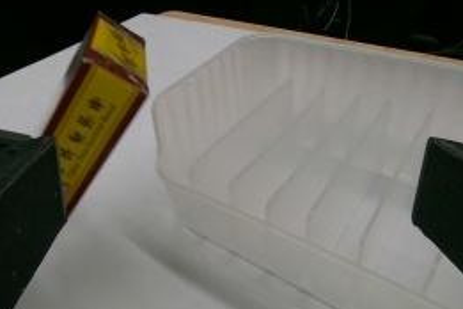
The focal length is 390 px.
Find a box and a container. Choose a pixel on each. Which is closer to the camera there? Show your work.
Box: at (105, 91), depth ~ 11.9 cm
Container: at (297, 123), depth ~ 25.7 cm
Depths: 11.9 < 25.7
Closer to the camera: box
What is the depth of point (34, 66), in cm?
52.9
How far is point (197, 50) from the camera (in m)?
0.521
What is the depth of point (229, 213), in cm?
21.5
